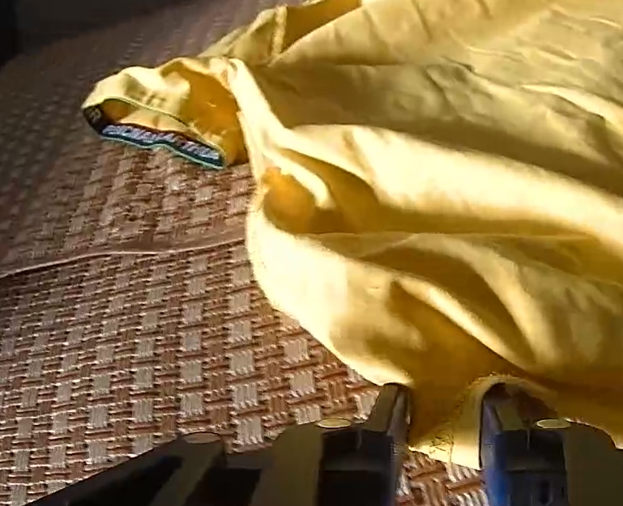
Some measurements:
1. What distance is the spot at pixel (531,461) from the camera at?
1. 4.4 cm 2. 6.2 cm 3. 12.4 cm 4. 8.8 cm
4. 8.8 cm
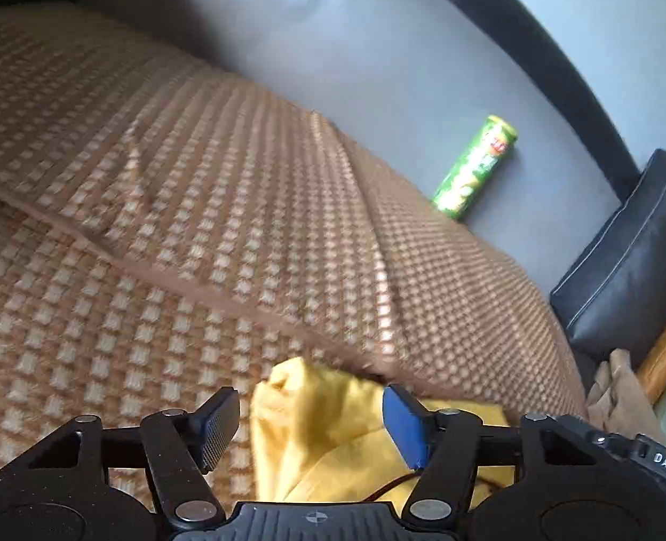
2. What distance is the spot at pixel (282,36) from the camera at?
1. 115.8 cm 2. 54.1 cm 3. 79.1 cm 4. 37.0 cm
2. 54.1 cm
